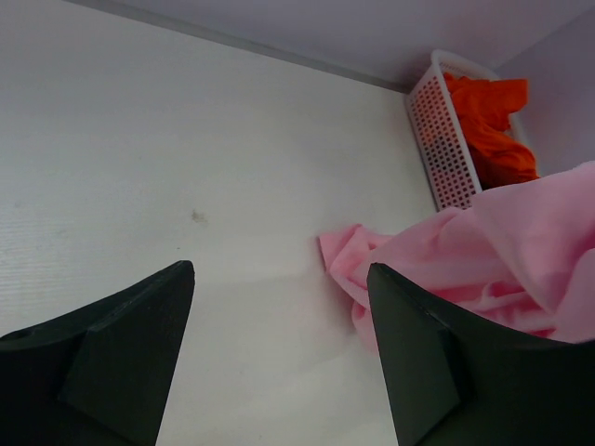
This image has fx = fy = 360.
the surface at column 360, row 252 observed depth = 0.485 metres
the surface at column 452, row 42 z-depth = 0.664 metres
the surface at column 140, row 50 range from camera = 0.436 metres
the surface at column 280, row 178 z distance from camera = 0.494 metres
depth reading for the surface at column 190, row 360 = 0.362 metres
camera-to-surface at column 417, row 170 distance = 0.678 metres
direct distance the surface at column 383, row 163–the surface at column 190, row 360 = 0.445 metres
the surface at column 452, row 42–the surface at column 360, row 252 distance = 0.464 metres
